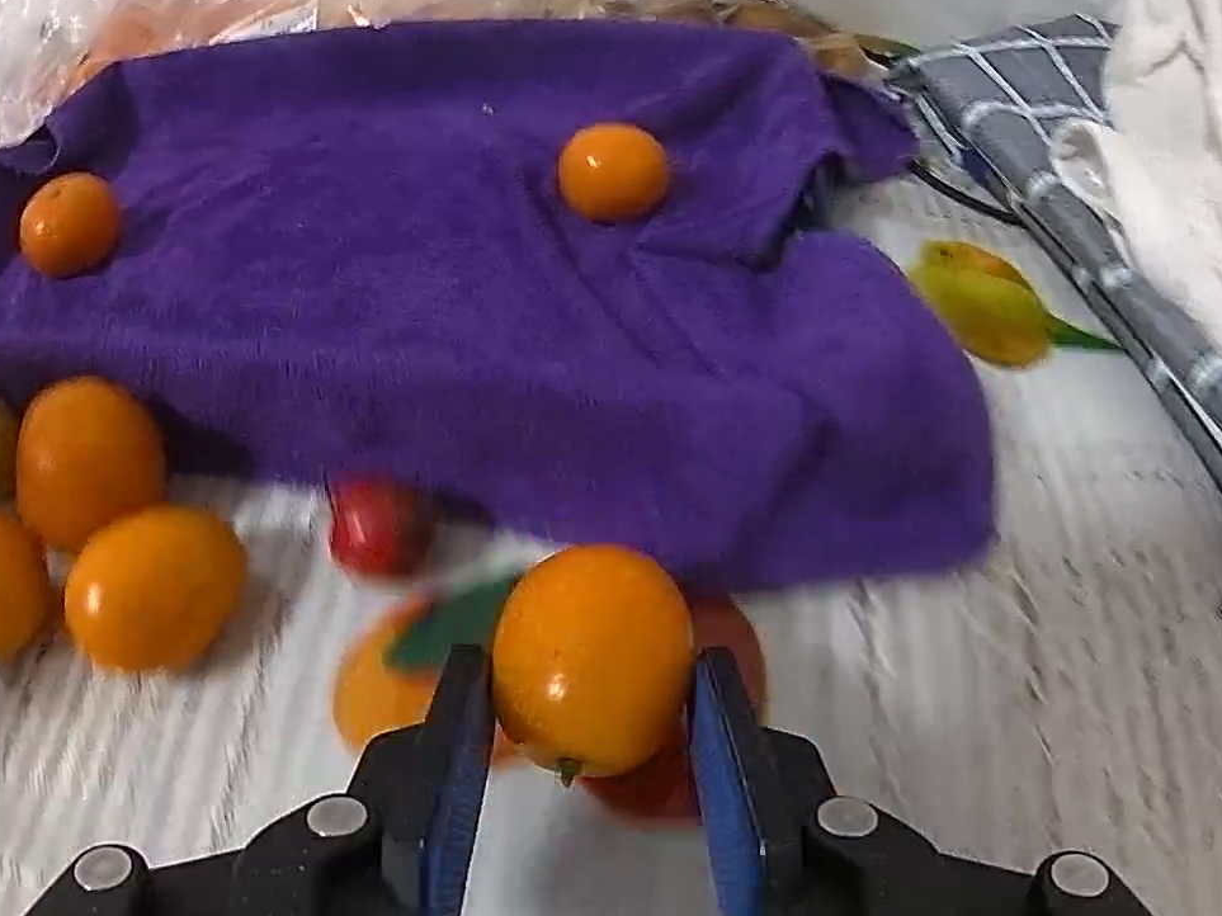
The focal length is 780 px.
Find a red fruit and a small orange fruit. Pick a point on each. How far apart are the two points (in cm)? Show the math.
Red fruit: pixel (380, 525), depth ≈ 14.9 cm
Small orange fruit: pixel (591, 659), depth ≈ 10.3 cm
Offset across the image ≈ 4.4 cm
Depth offset = 14.9 - 10.3 = 4.6 cm
Distance = √(offset across the image² + depth offset²) = √(4.4² + 4.6²) = 6.4 cm
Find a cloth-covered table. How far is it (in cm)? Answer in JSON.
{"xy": [1020, 726], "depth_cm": 13.2}
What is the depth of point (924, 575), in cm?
15.4
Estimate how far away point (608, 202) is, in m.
0.221
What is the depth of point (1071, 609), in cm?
14.8
